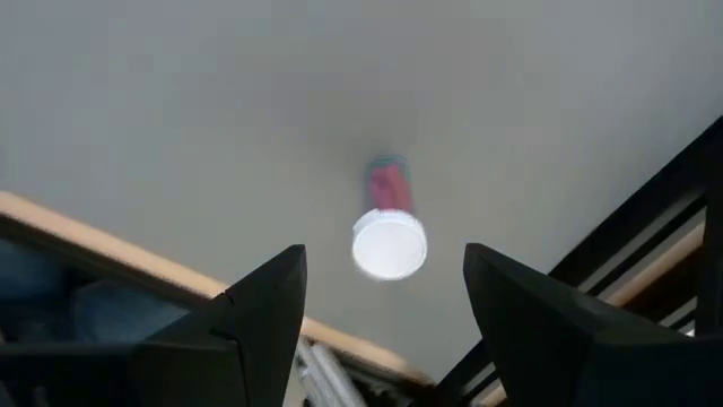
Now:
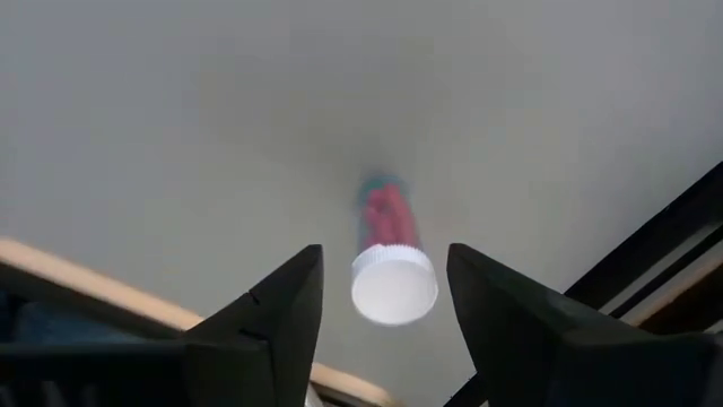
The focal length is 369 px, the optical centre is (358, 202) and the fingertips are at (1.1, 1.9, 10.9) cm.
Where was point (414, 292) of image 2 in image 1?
[409, 248]
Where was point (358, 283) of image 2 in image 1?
[358, 241]
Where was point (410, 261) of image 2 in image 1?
[404, 224]
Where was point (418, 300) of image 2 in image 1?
[412, 256]
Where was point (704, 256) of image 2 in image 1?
[686, 224]
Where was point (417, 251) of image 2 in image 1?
[410, 216]
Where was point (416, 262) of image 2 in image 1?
[409, 224]
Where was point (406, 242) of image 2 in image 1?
[400, 208]
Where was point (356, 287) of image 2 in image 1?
[356, 245]
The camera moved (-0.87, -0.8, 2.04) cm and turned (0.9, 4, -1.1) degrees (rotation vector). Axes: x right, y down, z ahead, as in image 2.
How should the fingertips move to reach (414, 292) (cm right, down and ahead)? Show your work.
In image 1: (409, 248)
Lens distortion: small
Without the rotation = (409, 248) rotated by (-0.9, -4, 1.1) degrees = (382, 254)
Disparity in y = 254 - 292 = -38 px
Pixels from centre = 254 - 202 = 52 px
Depth = (focal length × move down - pixels from centre × move ahead) / disparity = (369 × (-0.8) - 52 × 2.04) / (-38) = (-295.2 - 106.08) / (-38) = -401.28 / (-38) = 10.6 cm
Right of the camera = (x - centre x) × depth / focal length = (414 - 358) × 10.6 / 369 = 1.6 cm
Down from the camera = (y - centre y) × depth / focal length = (292 - 202) × 10.6 / 369 = 2.6 cm
From the fingertips = (right, down, depth) - fingertips = (1.6, 2.6, 10.6) - (1.1, 1.9, 10.9) = (0.5, 0.7, -0.3) cm
Would the fingertips close on that exact spot? yes
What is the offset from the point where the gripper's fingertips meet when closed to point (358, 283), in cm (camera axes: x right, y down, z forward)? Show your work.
In image 1: (358, 241)
Lens distortion: small
Without the rotation = (358, 241) rotated by (-0.9, -4, 1.1) degrees = (331, 247)
Disparity in y = 247 - 283 = -36 px
Pixels from centre = 247 - 202 = 45 px
Depth = (focal length × move down - pixels from centre × move ahead) / disparity = (369 × (-0.8) - 45 × 2.04) / (-36) = (-295.2 - 91.8) / (-36) = -387 / (-36) = 10.8 cm
Right of the camera = (x - centre x) × depth / focal length = (358 - 358) × 10.8 / 369 = 0.0 cm
Down from the camera = (y - centre y) × depth / focal length = (283 - 202) × 10.8 / 369 = 2.4 cm
From the fingertips = (right, down, depth) - fingertips = (0.0, 2.4, 10.8) - (1.1, 1.9, 10.9) = (-1.1, 0.5, -0.1) cm
Would the fingertips close on that exact spot? yes
